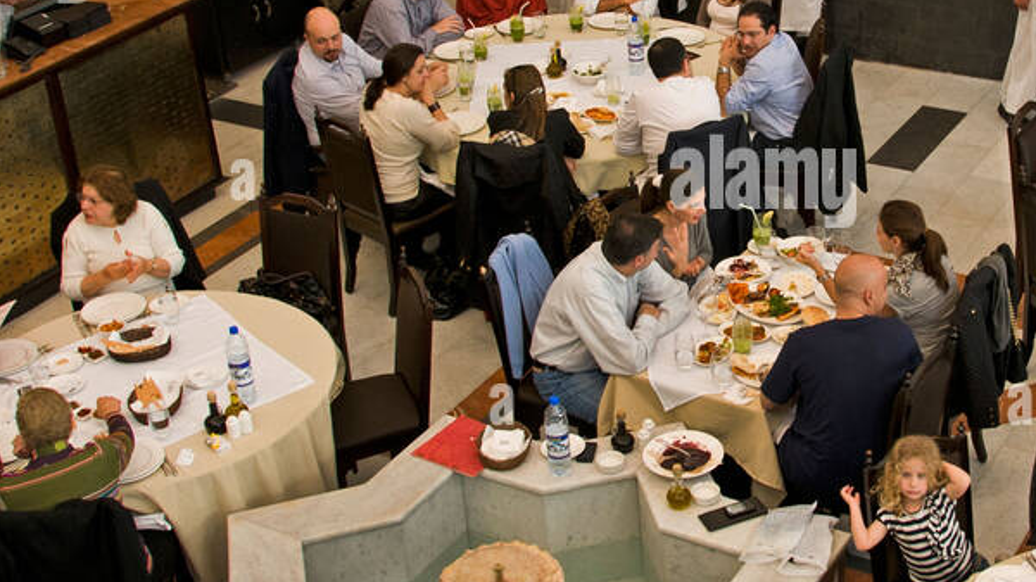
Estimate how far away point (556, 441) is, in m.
6.43
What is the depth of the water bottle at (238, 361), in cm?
678.1
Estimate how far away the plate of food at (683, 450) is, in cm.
640.2
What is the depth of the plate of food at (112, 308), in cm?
718.0
